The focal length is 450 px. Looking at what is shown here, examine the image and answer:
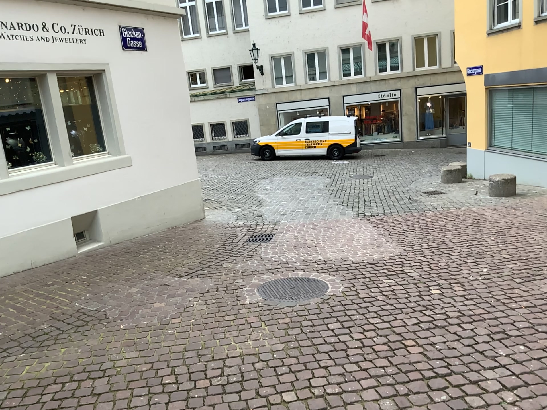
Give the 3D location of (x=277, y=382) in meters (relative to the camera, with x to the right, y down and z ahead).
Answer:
(0.06, 1.09, 2.78)

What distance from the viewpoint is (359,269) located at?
495 cm

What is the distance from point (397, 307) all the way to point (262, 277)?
5.18 ft

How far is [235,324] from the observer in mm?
3725

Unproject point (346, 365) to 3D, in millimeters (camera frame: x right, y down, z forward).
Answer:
(498, 1031, 2918)

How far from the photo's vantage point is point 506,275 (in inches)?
172

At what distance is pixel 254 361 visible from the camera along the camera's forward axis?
3080 millimetres

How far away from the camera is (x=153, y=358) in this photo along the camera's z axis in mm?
3230

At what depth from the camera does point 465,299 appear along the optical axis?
12.7 ft

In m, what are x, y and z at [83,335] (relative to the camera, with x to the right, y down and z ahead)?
(-1.54, 1.08, 3.75)

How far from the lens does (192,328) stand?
3703 mm

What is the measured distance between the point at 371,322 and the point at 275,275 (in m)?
1.58

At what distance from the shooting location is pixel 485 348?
2988 millimetres

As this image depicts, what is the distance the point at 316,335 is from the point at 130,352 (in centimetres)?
139

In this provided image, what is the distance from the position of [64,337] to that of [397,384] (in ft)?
8.76

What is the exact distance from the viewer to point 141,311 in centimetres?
418
